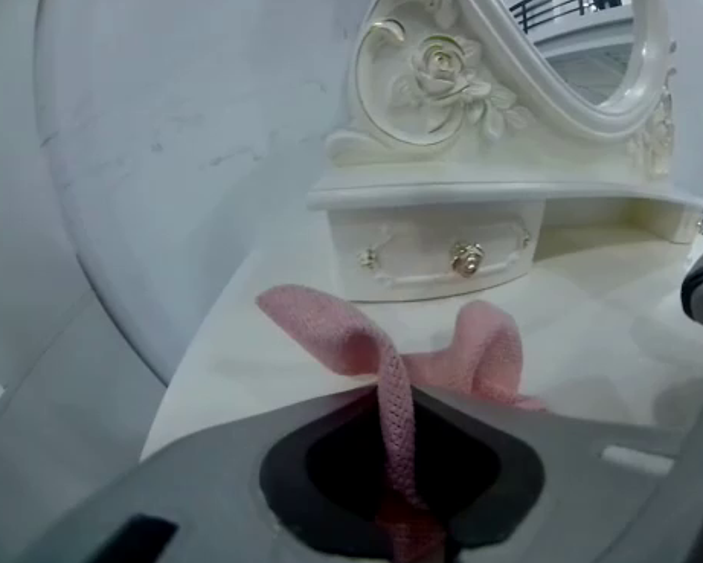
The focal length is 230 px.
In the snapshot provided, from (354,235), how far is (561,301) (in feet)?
0.599

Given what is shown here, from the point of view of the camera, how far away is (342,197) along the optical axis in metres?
0.129

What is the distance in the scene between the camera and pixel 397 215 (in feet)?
0.451

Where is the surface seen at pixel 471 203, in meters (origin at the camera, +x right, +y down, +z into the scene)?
(0.076, -0.051, 0.130)

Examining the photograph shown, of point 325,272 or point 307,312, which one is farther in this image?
point 325,272

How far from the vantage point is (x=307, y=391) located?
0.432ft

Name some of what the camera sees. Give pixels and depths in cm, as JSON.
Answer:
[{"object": "small drawer", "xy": [432, 258], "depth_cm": 15.3}]

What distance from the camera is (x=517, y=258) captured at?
16.4 centimetres

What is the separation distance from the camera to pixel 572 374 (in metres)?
0.098

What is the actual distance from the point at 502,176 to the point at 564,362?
14.0 centimetres

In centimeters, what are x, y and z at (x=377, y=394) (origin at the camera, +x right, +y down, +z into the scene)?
(1.0, 4.8, 9.2)

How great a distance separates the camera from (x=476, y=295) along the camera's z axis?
0.172 meters

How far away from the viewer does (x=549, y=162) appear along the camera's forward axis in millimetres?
216

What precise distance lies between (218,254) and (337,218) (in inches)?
9.92

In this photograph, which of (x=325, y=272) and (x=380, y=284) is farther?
(x=325, y=272)

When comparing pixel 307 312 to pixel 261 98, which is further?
pixel 261 98

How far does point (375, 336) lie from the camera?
0.097 metres

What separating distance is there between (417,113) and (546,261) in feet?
0.699
